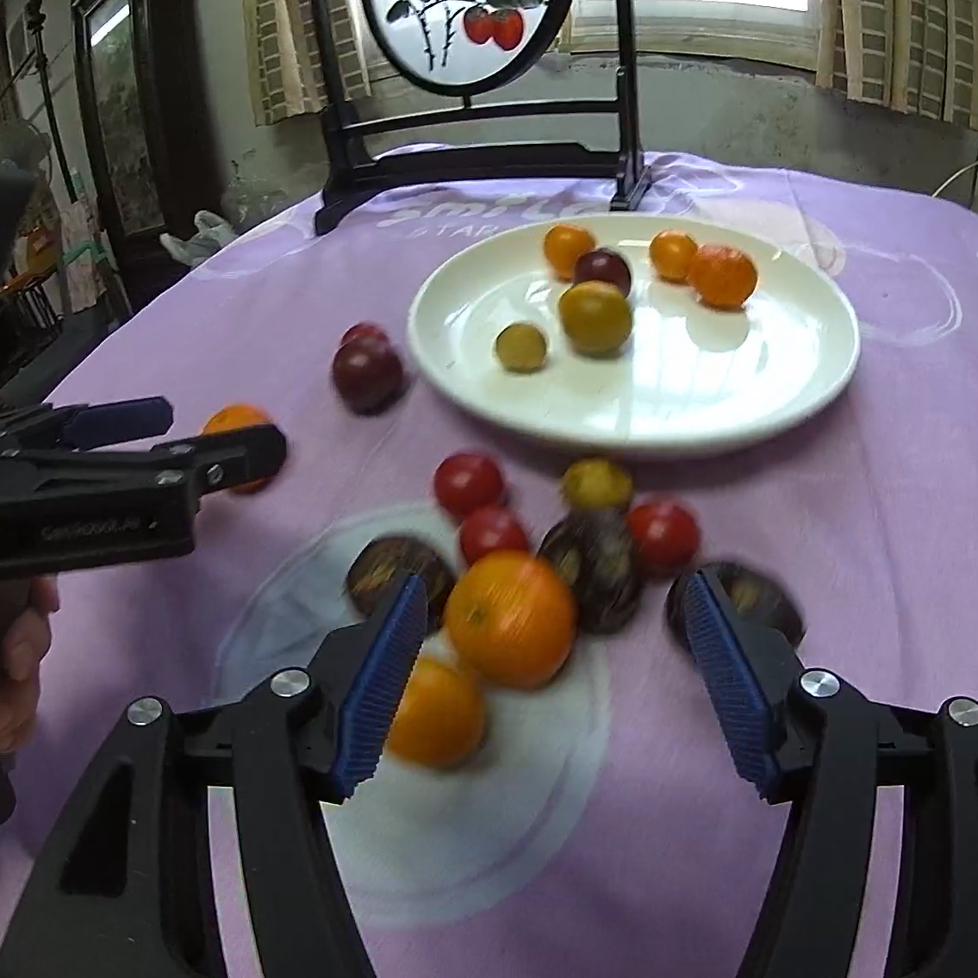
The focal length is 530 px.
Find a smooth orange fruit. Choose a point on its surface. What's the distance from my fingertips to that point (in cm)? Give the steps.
Where the fingertips would meet: pixel (562, 591), depth ≈ 12.9 cm
Smooth orange fruit: pixel (509, 613), depth ≈ 15.2 cm
Forward = object depth - fingertip depth = 15.2 - 12.9 = 2.3 cm
Right of the fingertips ≈ -1.5 cm
Down from the fingertips ≈ 1.4 cm
Straight-line distance = √(forward² + right² + down²) = √(2.3² + (-1.5)² + 1.4²) = 3.1 cm
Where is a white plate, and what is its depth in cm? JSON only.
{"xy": [700, 381], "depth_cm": 26.9}
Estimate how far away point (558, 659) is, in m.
0.154
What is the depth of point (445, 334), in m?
0.298
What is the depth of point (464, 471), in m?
0.208
